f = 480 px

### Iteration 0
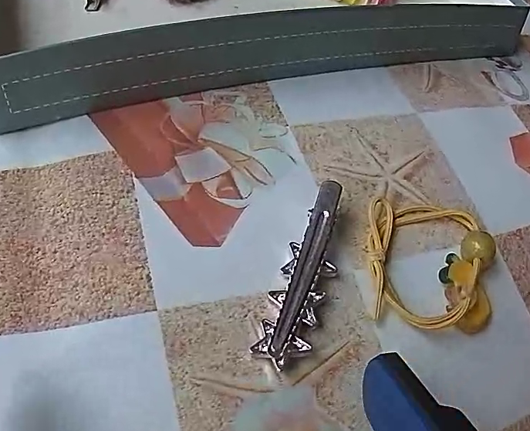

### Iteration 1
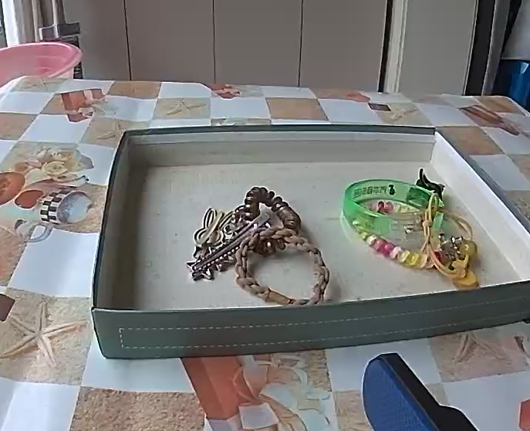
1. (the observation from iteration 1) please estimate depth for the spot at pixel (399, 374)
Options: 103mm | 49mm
103mm
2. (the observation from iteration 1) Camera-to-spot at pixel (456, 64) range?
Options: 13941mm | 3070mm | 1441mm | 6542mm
1441mm
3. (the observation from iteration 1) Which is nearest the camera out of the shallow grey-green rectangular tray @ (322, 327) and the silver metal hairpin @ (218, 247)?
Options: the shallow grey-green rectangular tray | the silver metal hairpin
the shallow grey-green rectangular tray
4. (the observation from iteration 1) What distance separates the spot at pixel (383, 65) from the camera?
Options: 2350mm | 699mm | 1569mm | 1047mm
1569mm
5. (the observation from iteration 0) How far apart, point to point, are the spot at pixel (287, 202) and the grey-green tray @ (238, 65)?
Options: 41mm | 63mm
63mm
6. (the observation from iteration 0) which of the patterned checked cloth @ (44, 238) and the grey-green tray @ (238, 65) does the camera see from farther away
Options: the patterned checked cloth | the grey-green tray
the grey-green tray
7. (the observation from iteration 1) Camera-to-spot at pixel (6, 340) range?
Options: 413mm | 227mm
227mm
